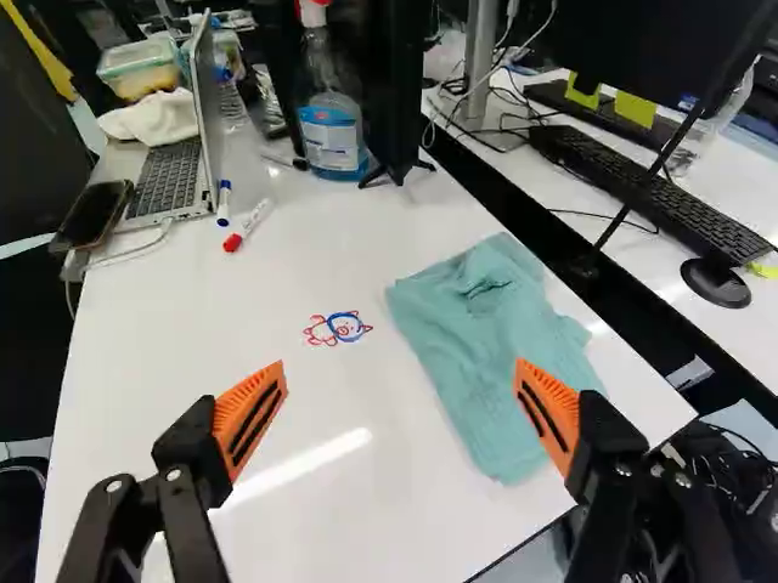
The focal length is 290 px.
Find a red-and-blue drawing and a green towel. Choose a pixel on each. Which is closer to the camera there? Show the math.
Red-and-blue drawing: at (337, 329), depth ≈ 35.1 cm
Green towel: at (486, 352), depth ≈ 30.9 cm
Compare the depths: 30.9 < 35.1
Closer: green towel
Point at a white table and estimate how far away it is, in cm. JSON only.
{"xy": [159, 366], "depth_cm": 32.2}
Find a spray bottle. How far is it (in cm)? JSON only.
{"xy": [331, 135], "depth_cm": 47.8}
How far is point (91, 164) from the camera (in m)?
0.559
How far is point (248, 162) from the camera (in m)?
0.580
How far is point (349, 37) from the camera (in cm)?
41.8
